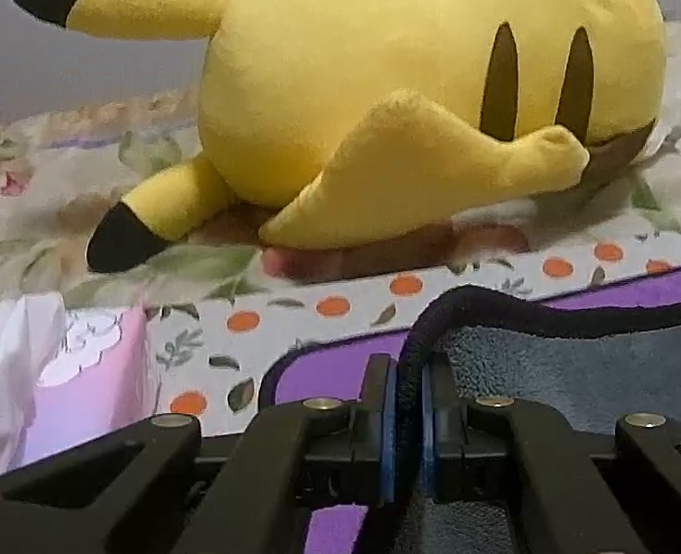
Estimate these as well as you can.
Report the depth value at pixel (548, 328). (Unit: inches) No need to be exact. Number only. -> 7
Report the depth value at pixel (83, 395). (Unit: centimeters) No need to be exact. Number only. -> 29
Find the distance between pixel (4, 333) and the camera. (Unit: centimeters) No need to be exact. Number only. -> 26
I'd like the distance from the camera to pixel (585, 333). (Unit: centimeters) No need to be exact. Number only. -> 18
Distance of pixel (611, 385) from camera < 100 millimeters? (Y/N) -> N
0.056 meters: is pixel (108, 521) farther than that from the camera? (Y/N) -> Y
